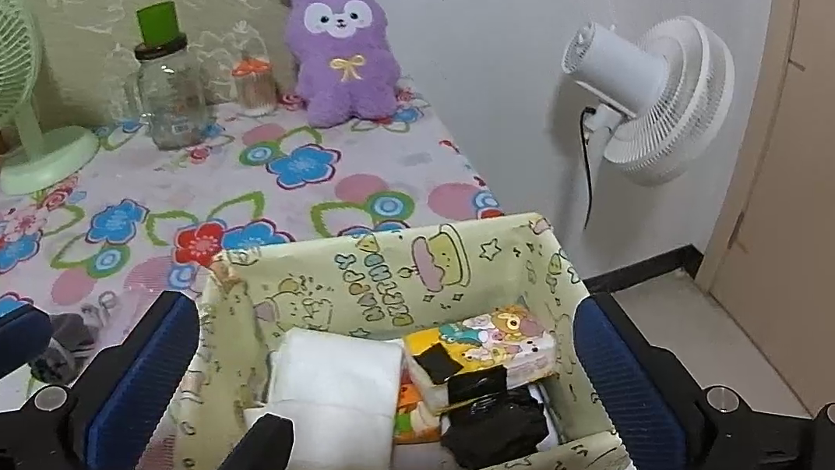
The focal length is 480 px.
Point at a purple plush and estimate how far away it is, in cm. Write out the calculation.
Position in the image: (334, 31)
Edges: (297, 59), (386, 39)
Apparent size = sqrt((386 - 297)**2 + (59 - 39)**2) = 91 px
Physical size ~ 12.0 cm
Distance from the camera = focal length * physical size / apparent size = 480 * 12.0 / 91 = 63.3 cm
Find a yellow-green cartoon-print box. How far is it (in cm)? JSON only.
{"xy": [382, 284], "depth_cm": 27.8}
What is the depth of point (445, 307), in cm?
29.0
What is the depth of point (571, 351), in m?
0.218
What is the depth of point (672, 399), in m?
0.067
